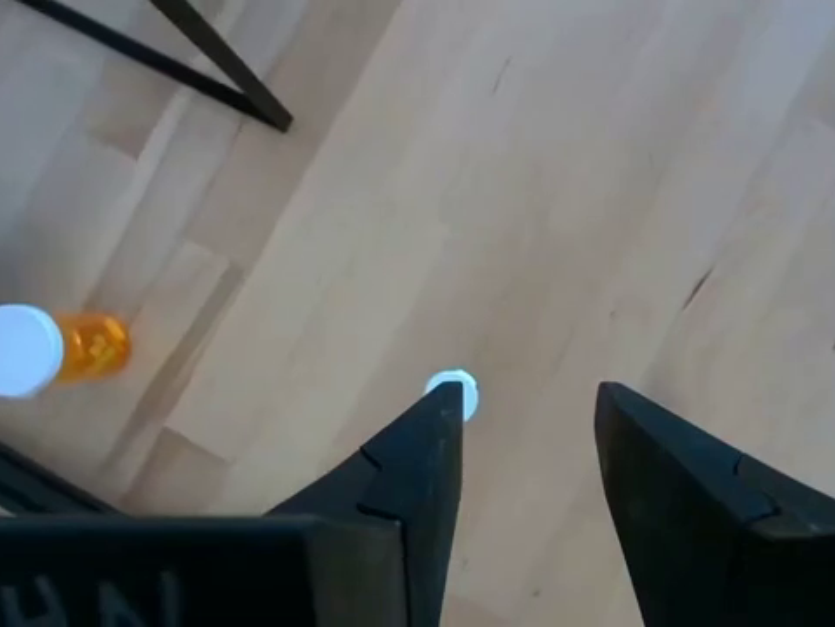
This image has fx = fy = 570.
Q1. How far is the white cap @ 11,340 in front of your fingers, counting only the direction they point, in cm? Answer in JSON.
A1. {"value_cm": 15.5}

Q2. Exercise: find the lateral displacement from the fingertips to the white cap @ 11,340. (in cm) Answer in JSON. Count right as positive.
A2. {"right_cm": -23.7}

